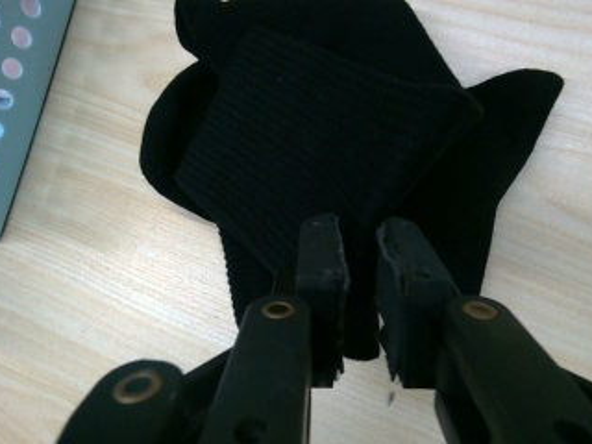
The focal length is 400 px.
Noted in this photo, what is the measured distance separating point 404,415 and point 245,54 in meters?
0.153

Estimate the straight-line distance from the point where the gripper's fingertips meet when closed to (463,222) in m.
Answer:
0.051

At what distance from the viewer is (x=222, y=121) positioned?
0.494 feet

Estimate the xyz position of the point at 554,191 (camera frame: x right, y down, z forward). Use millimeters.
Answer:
(100, -12, 149)

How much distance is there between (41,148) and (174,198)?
9.3cm

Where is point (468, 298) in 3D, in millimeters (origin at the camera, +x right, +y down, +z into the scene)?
(32, 14, 72)

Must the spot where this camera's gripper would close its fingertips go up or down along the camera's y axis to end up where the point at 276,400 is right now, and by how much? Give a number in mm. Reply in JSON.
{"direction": "down", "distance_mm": 16}

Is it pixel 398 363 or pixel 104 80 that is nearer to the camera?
pixel 398 363

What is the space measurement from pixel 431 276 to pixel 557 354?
0.111 m

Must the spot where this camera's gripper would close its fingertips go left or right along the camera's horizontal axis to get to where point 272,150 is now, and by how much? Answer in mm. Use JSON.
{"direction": "left", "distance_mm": 23}

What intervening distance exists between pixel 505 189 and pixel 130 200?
6.61 inches

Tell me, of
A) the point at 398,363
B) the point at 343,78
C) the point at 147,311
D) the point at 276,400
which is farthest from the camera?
the point at 147,311

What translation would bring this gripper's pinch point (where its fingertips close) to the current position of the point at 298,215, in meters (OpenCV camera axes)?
(-0.015, -0.008, 0.011)

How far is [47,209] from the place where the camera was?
0.699 feet

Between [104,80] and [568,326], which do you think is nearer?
[568,326]

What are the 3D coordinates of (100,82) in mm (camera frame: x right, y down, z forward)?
(-98, -70, 208)

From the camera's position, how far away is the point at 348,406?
167 mm

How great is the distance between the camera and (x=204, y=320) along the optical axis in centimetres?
18.6

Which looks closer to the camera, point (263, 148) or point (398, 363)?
point (398, 363)

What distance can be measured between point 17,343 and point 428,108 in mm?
230

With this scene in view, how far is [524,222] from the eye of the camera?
15.1 cm

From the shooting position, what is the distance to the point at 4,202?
21.2 cm

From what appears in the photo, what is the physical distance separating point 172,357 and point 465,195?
14.7 cm

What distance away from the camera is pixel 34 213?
0.215 m

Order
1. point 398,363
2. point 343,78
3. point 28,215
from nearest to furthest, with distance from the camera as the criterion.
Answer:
point 398,363 → point 343,78 → point 28,215

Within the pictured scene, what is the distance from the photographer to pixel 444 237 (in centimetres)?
13.7

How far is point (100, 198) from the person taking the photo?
0.205 meters
